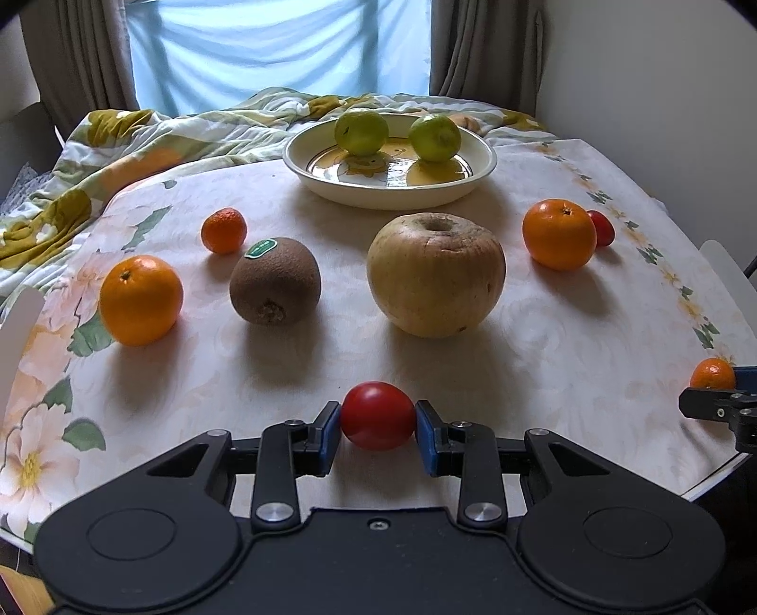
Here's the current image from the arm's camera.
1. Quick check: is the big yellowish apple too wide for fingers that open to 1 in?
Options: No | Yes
Yes
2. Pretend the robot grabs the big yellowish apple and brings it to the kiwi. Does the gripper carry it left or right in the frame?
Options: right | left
left
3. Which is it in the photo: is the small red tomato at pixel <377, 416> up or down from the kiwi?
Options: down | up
down
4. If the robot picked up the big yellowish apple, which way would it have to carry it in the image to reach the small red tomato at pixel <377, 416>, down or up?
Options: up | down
down
